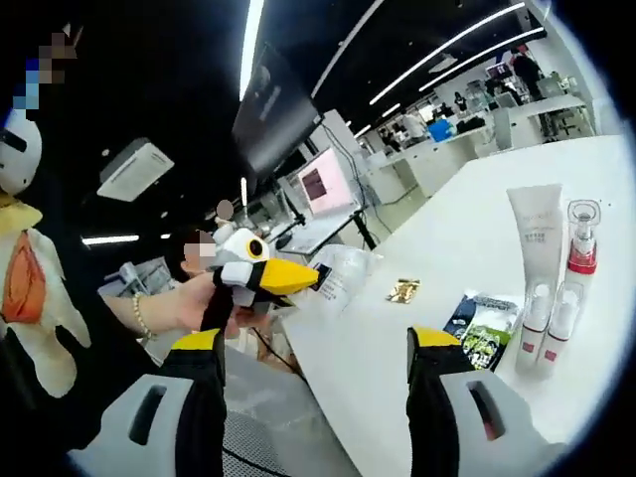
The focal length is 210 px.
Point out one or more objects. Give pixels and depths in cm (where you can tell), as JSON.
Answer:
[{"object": "white table", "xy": [467, 229], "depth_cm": 42.8}, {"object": "clear bottle", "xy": [582, 237]}, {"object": "gold foil packet", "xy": [402, 290], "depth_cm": 40.6}, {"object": "dark green sachet", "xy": [482, 323], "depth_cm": 20.7}, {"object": "white tube", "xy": [537, 224]}, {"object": "plush toy", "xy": [25, 248]}]

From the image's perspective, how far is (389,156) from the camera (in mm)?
3768

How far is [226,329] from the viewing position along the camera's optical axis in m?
0.227

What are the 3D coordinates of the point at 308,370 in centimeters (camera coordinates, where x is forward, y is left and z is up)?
(34.8, 1.0, -25.0)

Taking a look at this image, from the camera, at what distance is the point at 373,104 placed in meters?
4.697

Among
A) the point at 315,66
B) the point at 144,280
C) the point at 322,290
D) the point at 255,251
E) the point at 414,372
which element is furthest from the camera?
the point at 144,280

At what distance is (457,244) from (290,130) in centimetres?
61.0

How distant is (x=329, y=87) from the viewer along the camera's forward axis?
3.339 metres

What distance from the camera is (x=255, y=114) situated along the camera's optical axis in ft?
2.415

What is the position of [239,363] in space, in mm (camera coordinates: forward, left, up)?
(281, 119, -198)

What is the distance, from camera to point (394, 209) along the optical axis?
3424mm

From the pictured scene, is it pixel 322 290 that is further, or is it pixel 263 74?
pixel 263 74

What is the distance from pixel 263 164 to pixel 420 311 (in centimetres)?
88.1

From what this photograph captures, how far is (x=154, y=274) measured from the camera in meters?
4.561

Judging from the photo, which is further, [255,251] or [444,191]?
[444,191]

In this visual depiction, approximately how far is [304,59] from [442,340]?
3466 mm

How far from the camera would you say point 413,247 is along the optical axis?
20.90 inches

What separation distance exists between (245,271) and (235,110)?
3.336 meters
